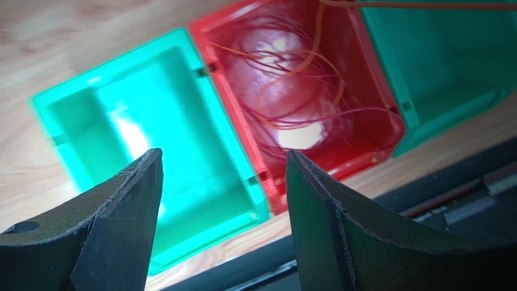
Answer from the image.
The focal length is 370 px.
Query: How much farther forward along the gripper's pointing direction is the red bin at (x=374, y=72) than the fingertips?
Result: 0.122 m.
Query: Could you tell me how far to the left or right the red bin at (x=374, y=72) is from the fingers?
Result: Right: 0.112 m.
